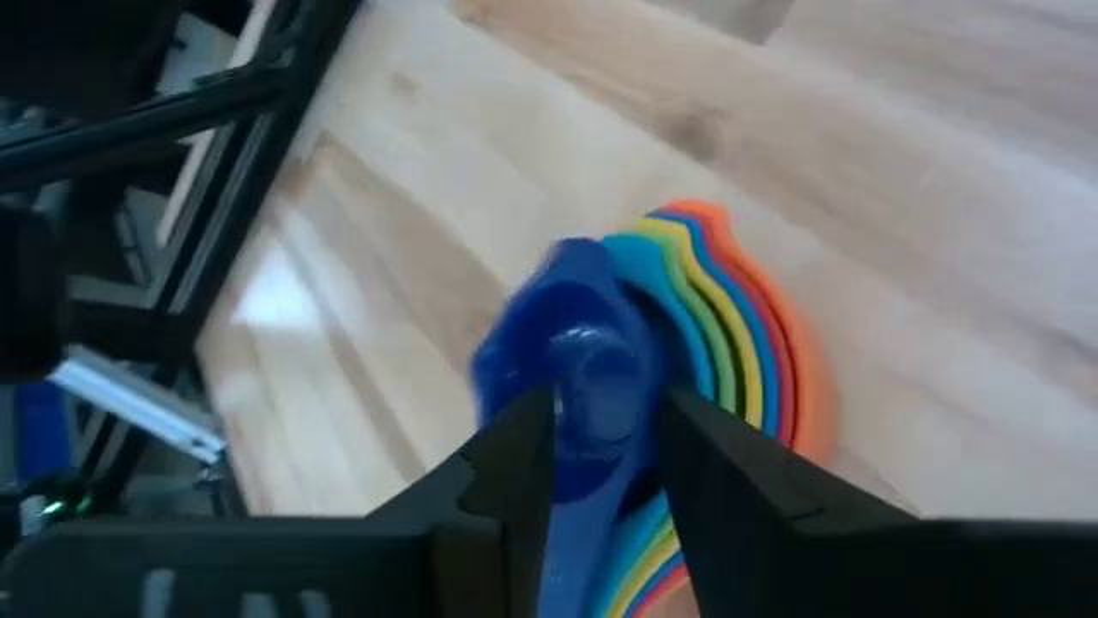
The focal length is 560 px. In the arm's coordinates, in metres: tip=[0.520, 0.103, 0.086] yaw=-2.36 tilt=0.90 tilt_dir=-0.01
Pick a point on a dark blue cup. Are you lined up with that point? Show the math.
Dark blue cup: at (580, 371)
Spot straight below the gripper: (773, 423)
Gap right in the picture ~ -0.021 m
Gap up in the picture ~ 0.011 m
Picture right, in the arm's axes = (cos(yaw), sin(yaw)) = (cos(-2.36), sin(-2.36)) = (-0.710, -0.704)
Picture up, in the arm's axes = (-sin(yaw), cos(yaw)) = (0.704, -0.710)
Move = gap right * picture right + gap up * picture up = -0.021 * (-0.710, -0.704) + 0.011 * (0.704, -0.710) = (0.023, 0.007) m
New position = tip + move = (0.520, 0.103) + (0.023, 0.007) = (0.543, 0.110) m
Distance to move = sqrt(0.023**2 + 0.007**2) = 0.024 m
Lined up (within 0.02 m)? 0.024 >= 0.02, so no
